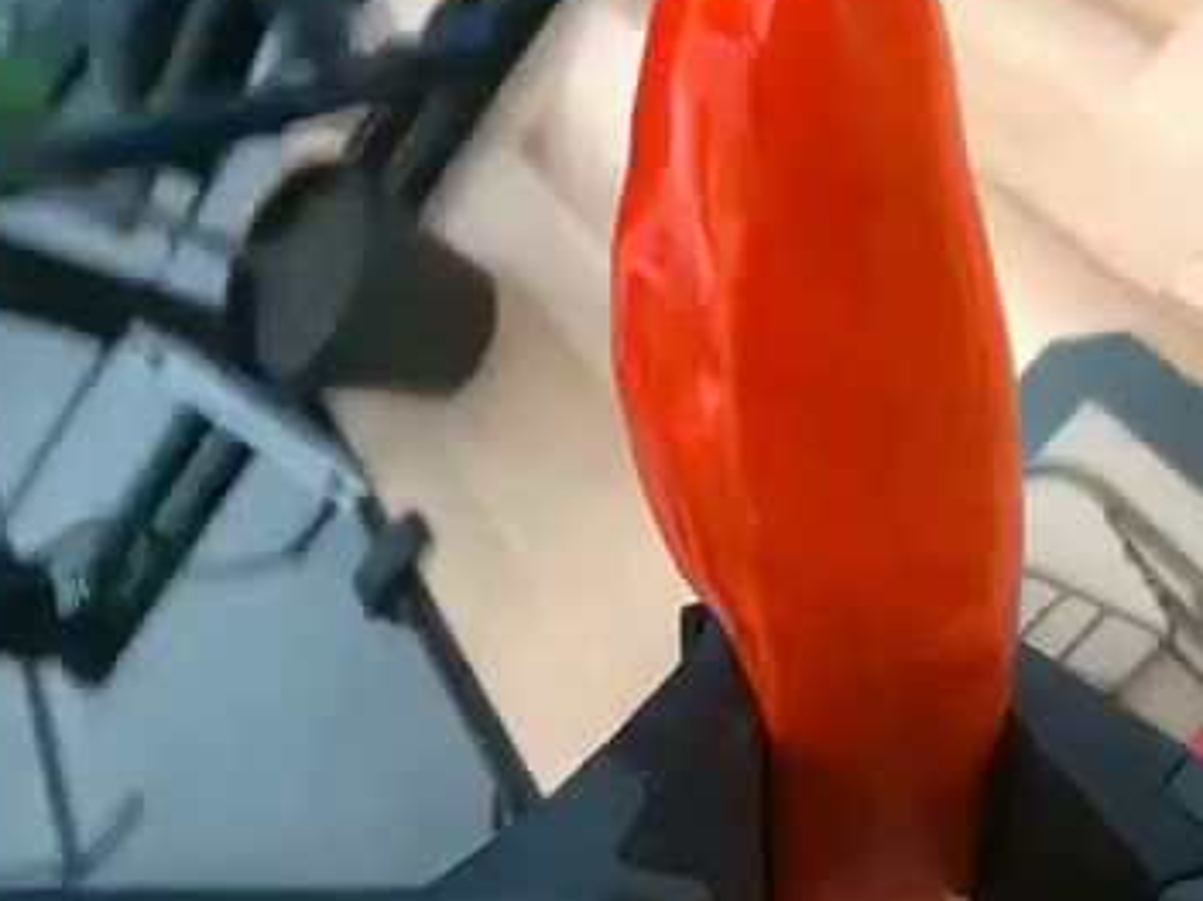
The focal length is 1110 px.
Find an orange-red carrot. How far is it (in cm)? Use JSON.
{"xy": [827, 286], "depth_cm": 7.3}
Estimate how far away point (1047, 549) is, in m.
0.394
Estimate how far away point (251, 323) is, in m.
0.564
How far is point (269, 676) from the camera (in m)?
2.023
